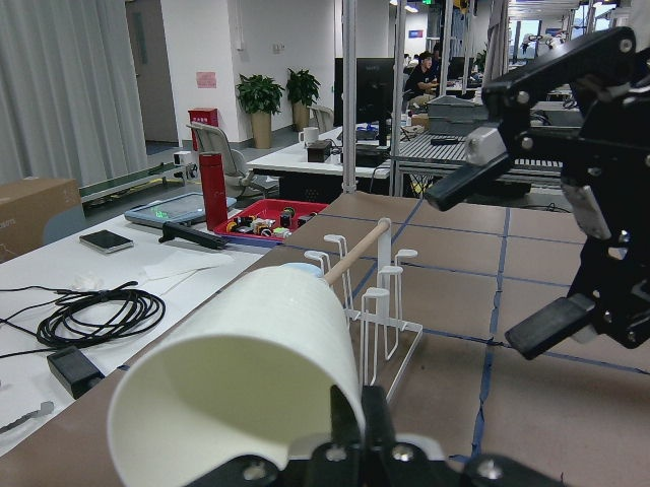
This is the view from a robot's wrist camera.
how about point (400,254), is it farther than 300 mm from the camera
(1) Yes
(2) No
(1) Yes
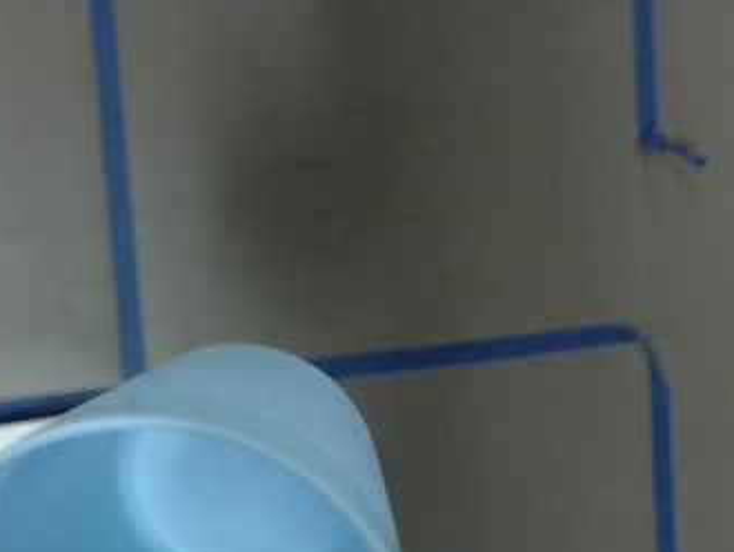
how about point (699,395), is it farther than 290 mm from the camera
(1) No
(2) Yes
(2) Yes
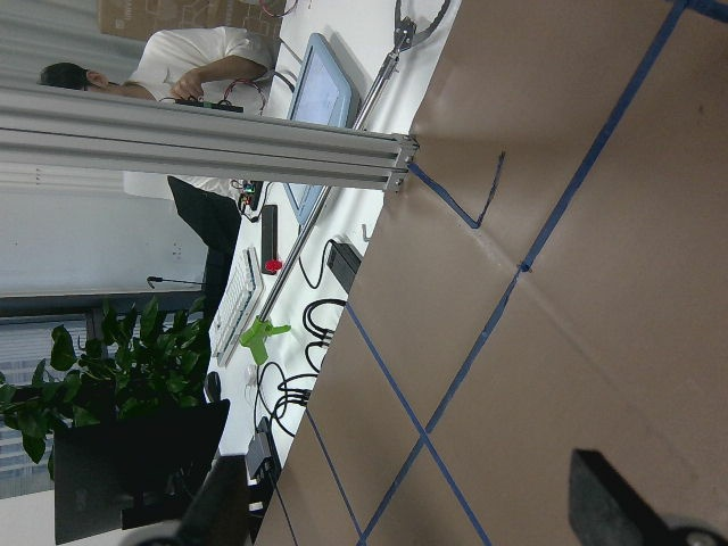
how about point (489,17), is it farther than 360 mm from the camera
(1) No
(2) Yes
(2) Yes
